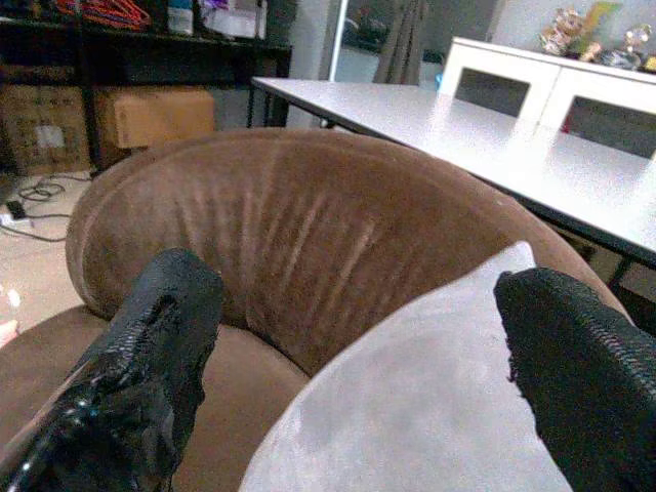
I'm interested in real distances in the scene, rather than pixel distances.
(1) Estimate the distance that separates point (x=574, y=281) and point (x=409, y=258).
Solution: Roughly 49cm.
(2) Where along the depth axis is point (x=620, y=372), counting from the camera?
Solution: Roughly 6cm.
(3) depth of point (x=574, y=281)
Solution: Roughly 8cm.
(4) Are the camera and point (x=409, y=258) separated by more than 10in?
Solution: Yep.
